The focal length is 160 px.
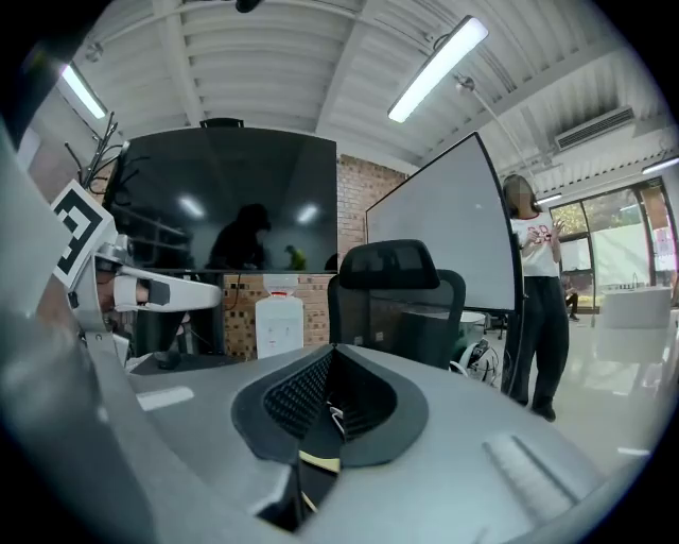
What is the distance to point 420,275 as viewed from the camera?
0.475 m

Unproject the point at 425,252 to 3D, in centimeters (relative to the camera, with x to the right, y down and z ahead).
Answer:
(26.8, -4.6, 45.1)

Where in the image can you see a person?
(535, 309)

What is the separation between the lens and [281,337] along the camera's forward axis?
2.985 feet

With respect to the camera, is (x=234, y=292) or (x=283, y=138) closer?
(x=283, y=138)

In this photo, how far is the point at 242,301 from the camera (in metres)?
1.168

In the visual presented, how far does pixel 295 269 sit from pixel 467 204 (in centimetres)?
85.4

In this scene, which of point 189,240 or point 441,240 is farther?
point 441,240

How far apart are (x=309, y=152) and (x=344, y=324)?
0.781 metres

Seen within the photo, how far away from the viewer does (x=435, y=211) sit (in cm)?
80.7

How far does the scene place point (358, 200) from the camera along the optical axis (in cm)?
160.4

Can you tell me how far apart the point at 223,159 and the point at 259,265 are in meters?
0.487

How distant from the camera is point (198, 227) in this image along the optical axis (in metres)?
0.477

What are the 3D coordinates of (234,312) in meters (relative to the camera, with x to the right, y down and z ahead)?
(-0.830, 0.367, 1.140)

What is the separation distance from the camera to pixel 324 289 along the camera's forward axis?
141.4cm

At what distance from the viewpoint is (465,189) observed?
0.627 meters

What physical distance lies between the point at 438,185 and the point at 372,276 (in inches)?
27.81

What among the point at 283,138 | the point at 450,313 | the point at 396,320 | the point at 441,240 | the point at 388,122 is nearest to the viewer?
the point at 450,313
